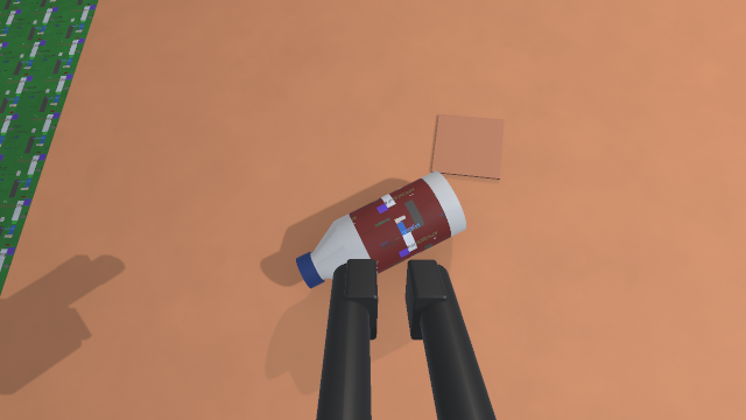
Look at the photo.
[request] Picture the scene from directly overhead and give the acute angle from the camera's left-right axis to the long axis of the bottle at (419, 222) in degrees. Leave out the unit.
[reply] 26
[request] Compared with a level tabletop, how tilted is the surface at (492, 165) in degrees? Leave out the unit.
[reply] 0
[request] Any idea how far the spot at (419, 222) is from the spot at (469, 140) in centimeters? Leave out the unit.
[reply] 12.8
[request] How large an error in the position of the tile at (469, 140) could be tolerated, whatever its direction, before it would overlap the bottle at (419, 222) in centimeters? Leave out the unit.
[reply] 2.2
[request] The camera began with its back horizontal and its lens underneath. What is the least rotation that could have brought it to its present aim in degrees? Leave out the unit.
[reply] 20
